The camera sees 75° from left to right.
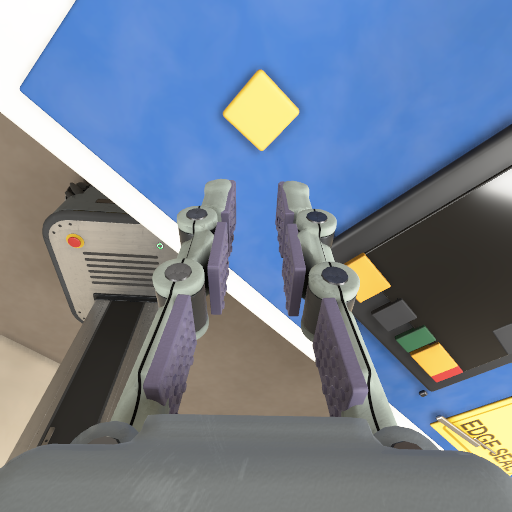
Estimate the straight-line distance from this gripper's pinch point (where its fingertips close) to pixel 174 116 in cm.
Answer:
14.4

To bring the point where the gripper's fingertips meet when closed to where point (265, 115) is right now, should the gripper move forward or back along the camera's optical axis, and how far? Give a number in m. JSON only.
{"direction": "forward", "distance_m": 0.093}

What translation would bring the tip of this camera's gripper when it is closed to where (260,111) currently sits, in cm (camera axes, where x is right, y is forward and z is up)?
(0.3, 9.1, 8.7)

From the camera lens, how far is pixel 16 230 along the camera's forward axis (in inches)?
46.60

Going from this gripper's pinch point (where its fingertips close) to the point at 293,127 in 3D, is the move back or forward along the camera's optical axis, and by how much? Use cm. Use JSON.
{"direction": "forward", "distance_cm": 10.3}

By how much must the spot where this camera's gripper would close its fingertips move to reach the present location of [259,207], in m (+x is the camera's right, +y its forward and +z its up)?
(0.003, 0.143, 0.028)

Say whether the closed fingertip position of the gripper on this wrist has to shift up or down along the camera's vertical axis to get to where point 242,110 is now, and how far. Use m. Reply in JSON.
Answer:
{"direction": "up", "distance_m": 0.088}

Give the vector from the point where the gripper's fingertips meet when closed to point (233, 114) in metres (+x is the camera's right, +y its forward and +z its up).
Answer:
(-0.016, 0.092, 0.085)

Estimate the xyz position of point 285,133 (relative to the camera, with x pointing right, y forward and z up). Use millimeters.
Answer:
(22, 245, 91)

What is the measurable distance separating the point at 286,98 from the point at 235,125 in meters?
0.040

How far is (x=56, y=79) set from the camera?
224mm

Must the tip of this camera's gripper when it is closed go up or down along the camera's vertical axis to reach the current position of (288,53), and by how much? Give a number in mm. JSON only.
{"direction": "up", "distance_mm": 118}

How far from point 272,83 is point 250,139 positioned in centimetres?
4.0

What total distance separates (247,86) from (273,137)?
0.126ft

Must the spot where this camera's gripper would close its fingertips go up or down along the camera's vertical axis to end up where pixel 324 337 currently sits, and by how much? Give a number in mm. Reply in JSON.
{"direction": "down", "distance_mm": 35}

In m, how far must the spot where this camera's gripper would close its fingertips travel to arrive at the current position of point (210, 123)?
0.136

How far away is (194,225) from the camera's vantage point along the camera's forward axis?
4.57 inches

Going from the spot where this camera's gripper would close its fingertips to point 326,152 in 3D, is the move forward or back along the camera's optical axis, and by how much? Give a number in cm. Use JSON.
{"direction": "forward", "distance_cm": 11.4}

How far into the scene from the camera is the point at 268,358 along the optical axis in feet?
5.344

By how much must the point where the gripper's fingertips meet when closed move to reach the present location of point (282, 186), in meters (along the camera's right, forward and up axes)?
(0.011, 0.003, 0.016)
